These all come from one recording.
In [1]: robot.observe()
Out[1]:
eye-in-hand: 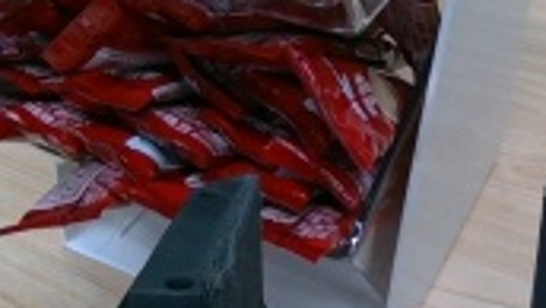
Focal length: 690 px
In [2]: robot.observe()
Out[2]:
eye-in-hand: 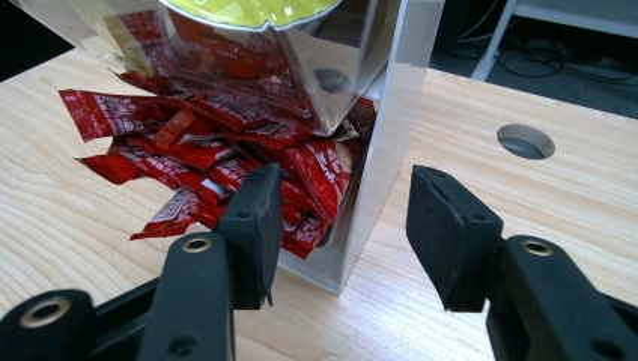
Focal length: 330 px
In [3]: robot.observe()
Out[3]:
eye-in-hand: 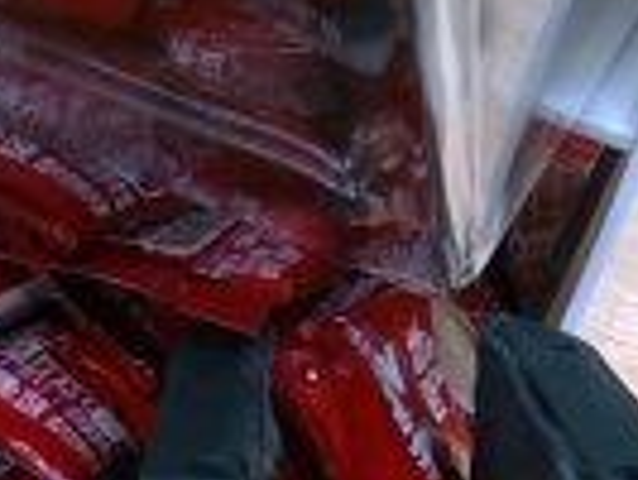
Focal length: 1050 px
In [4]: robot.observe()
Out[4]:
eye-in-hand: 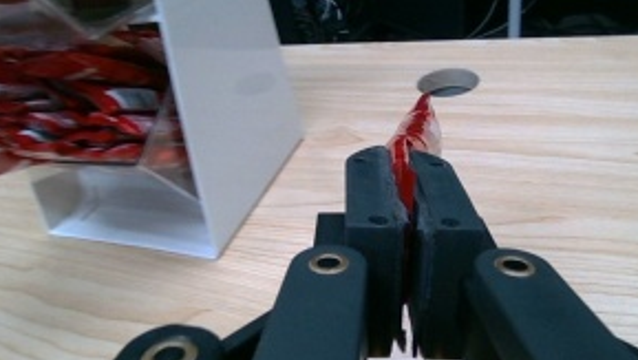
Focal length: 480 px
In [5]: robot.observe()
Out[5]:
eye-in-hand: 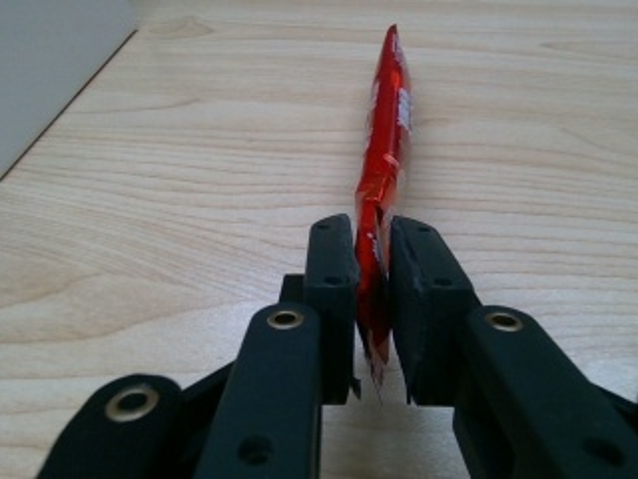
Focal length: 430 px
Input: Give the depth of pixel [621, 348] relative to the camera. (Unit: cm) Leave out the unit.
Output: 11.5
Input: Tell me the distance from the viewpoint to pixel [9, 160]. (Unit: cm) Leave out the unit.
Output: 18.5
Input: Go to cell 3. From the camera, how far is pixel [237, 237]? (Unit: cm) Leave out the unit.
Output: 8.6
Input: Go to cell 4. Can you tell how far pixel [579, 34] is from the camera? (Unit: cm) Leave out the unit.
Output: 182.5
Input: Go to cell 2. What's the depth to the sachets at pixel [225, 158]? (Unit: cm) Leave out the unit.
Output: 15.3
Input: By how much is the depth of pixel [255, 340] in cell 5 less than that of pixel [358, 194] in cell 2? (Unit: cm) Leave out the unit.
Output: 9.2
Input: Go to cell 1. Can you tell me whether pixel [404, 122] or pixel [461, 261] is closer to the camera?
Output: pixel [404, 122]
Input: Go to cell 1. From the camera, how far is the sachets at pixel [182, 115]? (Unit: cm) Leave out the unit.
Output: 17.6
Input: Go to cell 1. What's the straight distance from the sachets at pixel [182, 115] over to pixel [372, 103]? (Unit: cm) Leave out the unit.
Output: 4.8
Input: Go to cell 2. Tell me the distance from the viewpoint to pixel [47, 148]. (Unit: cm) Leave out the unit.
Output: 30.6
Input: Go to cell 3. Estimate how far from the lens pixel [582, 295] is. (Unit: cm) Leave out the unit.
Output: 10.0
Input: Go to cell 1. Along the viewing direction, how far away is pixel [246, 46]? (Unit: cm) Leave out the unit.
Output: 15.9
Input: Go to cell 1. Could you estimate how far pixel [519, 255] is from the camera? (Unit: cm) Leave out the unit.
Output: 25.7
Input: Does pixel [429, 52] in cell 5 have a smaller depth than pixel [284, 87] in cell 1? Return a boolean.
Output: false
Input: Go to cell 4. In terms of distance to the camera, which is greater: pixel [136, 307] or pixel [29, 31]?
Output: pixel [136, 307]
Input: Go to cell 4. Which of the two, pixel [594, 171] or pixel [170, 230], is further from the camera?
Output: pixel [170, 230]
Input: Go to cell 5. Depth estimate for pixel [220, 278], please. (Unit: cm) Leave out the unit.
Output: 14.3
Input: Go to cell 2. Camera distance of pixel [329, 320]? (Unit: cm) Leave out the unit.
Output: 19.9
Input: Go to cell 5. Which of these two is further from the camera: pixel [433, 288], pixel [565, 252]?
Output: pixel [565, 252]
